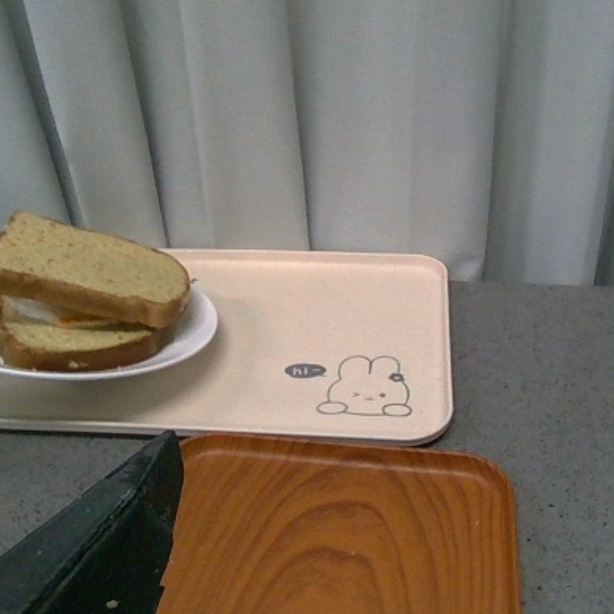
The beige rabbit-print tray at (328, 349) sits 52.0 cm from the camera.
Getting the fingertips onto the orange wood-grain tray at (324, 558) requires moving 3.7 cm to the left, 22.4 cm down and 15.3 cm forward.
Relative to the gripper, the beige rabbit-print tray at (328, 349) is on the left.
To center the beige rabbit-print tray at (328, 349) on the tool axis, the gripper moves 4.8 cm to the left and 22.1 cm down.
